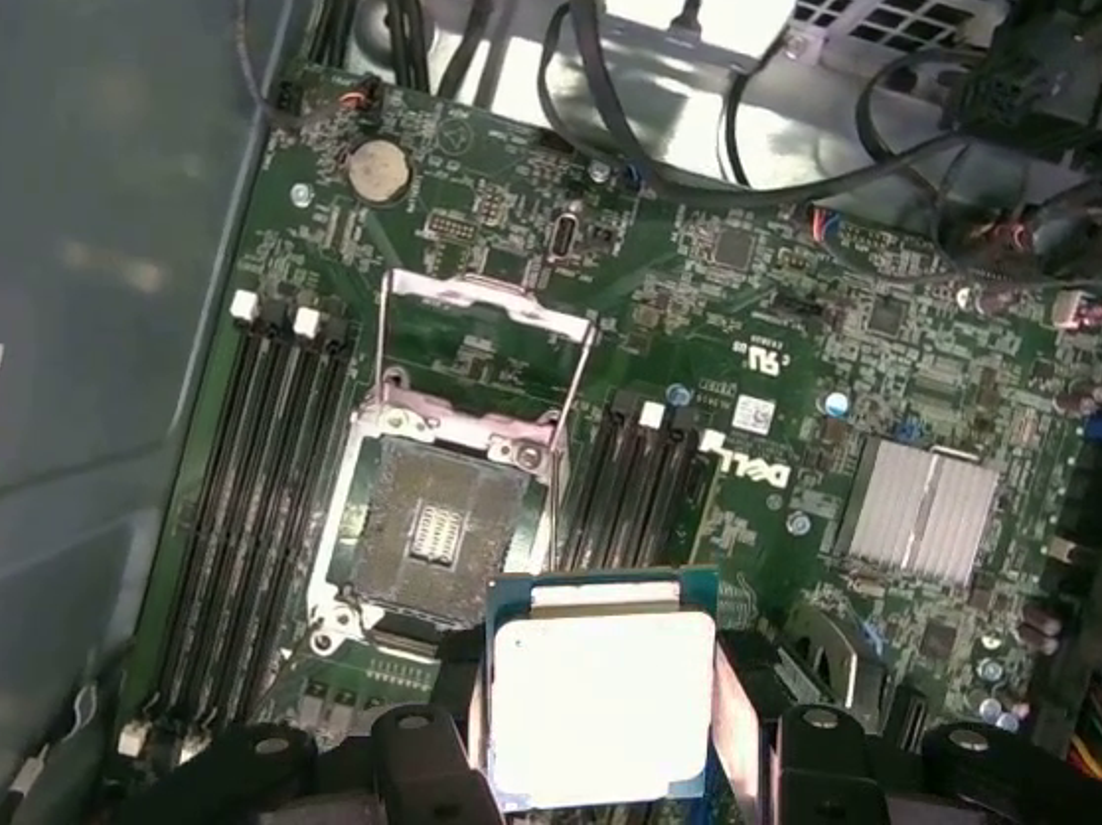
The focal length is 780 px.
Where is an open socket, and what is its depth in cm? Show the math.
Location: (435, 529)
Endpoints: (409, 654), (495, 280)
Size in pixels = √((495 − 409)² + (654 − 280)²) = 384 px
True size ≈ 13.3 cm
Distance from the camera = focal length × true size / size in pixels = 780 × 13.3 / 384 = 27.0 cm
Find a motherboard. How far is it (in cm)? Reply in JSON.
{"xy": [798, 293], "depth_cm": 27.3}
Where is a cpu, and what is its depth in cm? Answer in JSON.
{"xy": [601, 703], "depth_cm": 14.3}
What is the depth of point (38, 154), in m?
0.15
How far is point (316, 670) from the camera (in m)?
0.27
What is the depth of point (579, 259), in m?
0.27
